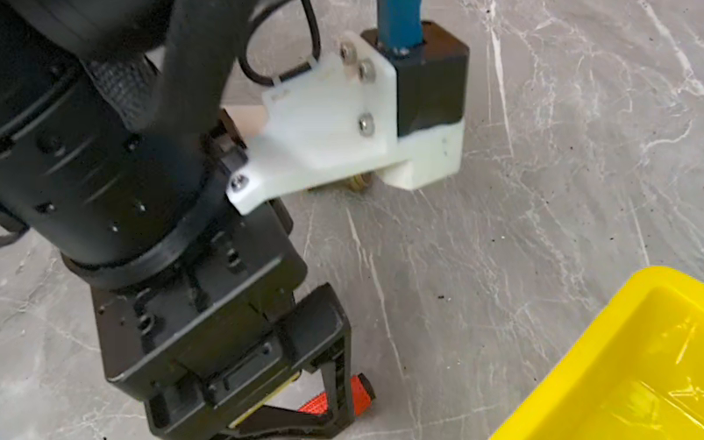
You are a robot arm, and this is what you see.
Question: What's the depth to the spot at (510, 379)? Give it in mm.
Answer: 295

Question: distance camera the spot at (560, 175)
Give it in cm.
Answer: 37.9

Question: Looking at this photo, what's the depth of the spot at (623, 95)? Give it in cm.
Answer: 41.3

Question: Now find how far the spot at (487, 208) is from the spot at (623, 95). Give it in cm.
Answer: 13.4

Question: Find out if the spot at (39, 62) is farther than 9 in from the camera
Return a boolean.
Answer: false

